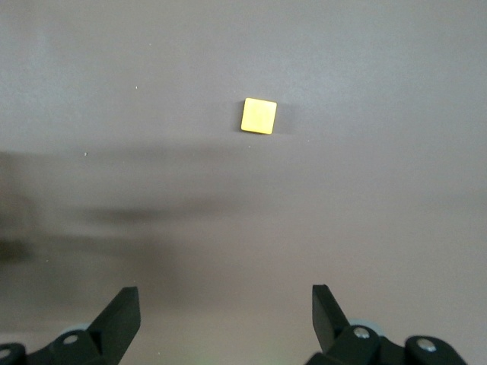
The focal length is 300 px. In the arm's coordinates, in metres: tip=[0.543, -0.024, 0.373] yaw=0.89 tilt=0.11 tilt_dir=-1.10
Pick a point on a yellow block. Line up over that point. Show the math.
Yellow block: pixel (259, 112)
Where the gripper would land: (246, 170)
Gap right in the picture ≈ 0.024 m
Gap up in the picture ≈ 0.103 m
Picture right, in the arm's axes = (cos(yaw), sin(yaw)) = (cos(0.89), sin(0.89)) = (0.629, 0.777)
Picture up, in the arm's axes = (-sin(yaw), cos(yaw)) = (-0.777, 0.629)
Move = gap right * picture right + gap up * picture up = 0.024 * (0.629, 0.777) + 0.103 * (-0.777, 0.629) = (-0.065, 0.083) m
Target = tip + move = (0.543, -0.024) + (-0.065, 0.083) = (0.478, 0.059) m
Distance to move = sqrt((-0.065)^2 + 0.083^2) = 0.105 m
Lined up already (within 0.02 m)? 0.105 >= 0.02, so no
